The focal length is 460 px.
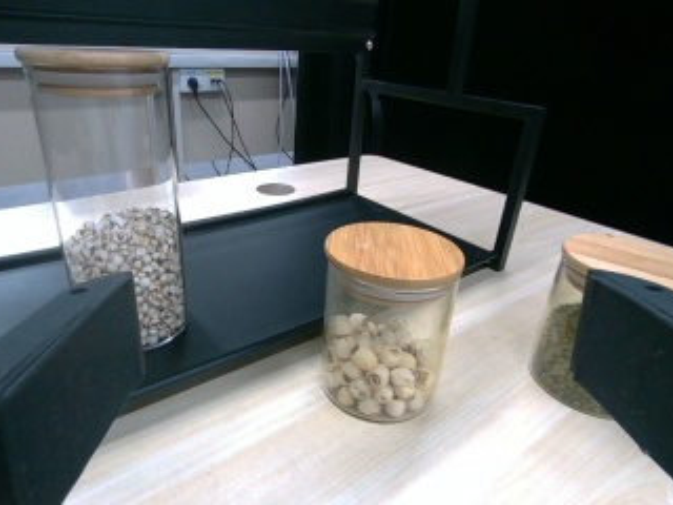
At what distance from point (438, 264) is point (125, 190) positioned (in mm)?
161

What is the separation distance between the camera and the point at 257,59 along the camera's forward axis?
2093mm

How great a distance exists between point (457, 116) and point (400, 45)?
248 mm

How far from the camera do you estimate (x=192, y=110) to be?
6.376 feet

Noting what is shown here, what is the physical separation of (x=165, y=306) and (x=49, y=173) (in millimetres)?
94

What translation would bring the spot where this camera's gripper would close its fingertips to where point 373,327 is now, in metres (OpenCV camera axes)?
(0.012, 0.028, 0.107)

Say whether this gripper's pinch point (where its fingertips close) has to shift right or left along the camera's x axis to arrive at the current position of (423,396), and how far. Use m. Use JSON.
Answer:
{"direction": "right", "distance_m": 0.040}

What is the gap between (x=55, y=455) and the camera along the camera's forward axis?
2.61 inches

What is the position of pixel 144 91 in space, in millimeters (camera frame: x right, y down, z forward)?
(-94, -78, 218)

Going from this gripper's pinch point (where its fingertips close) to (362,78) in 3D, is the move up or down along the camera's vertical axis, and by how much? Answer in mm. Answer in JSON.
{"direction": "up", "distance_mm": 193}

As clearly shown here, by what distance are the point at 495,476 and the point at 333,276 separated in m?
0.120

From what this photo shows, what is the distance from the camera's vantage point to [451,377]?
0.913 feet

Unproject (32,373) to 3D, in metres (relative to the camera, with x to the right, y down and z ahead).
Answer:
(-0.042, 0.017, 0.061)

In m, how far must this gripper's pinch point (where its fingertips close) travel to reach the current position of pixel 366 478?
0.135

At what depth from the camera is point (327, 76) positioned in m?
1.415

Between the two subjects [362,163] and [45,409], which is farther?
[362,163]

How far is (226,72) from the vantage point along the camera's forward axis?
2043 mm

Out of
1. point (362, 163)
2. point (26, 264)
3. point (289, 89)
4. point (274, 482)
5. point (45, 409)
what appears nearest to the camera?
point (45, 409)

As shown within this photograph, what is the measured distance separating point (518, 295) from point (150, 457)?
30.1 cm

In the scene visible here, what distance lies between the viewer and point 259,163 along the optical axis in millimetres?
2326

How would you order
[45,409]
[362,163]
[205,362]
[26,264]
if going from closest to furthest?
[45,409]
[205,362]
[26,264]
[362,163]

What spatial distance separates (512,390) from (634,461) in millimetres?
65

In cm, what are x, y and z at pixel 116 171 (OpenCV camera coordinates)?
(-11.0, -4.0, 22.3)

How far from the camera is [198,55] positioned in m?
1.904

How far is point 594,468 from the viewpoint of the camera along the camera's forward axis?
0.732 feet

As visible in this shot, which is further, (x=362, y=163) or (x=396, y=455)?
(x=362, y=163)

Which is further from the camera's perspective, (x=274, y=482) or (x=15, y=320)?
(x=15, y=320)
